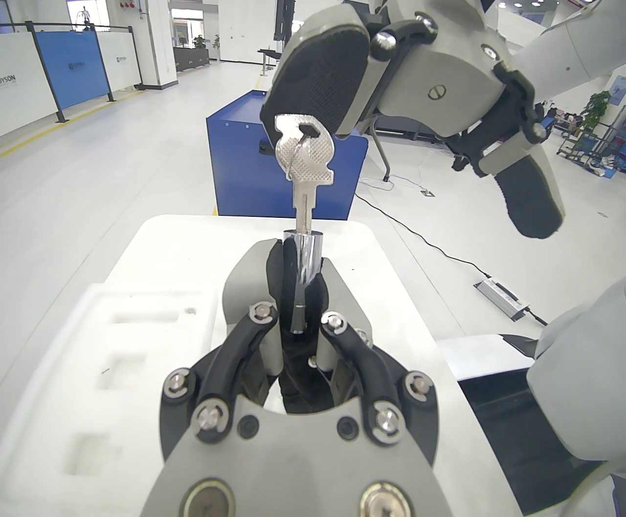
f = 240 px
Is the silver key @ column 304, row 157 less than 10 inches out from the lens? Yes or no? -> yes
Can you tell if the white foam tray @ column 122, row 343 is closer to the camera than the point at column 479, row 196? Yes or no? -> yes
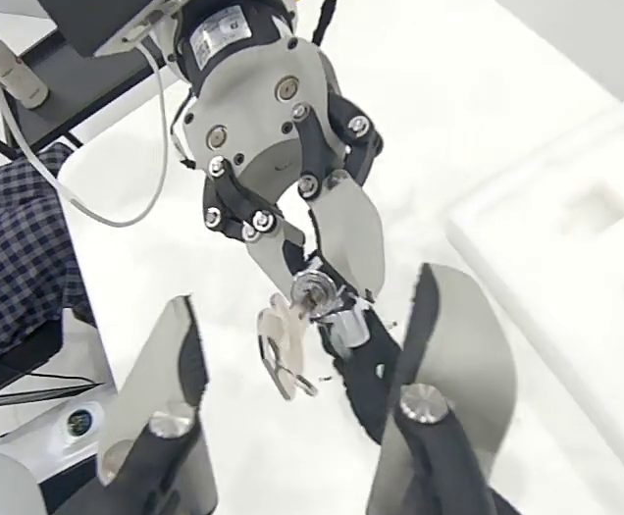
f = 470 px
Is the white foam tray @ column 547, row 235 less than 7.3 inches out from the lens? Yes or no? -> no
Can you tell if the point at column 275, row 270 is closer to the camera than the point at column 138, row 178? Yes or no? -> yes
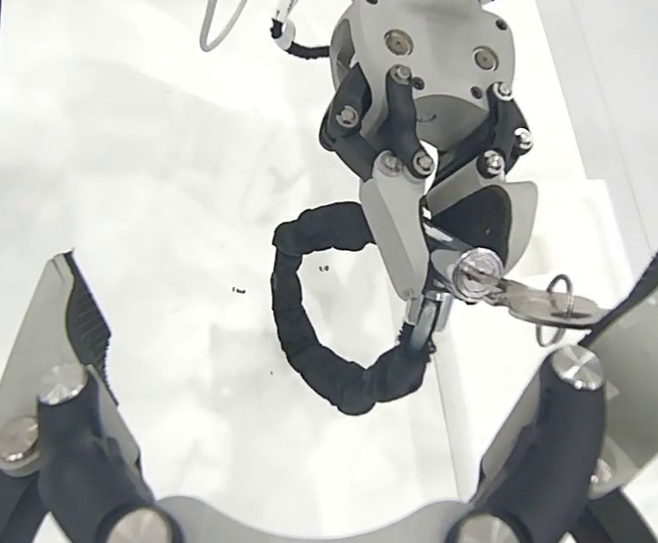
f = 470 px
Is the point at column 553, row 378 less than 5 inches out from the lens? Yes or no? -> yes
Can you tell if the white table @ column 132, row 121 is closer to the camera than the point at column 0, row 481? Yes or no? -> no
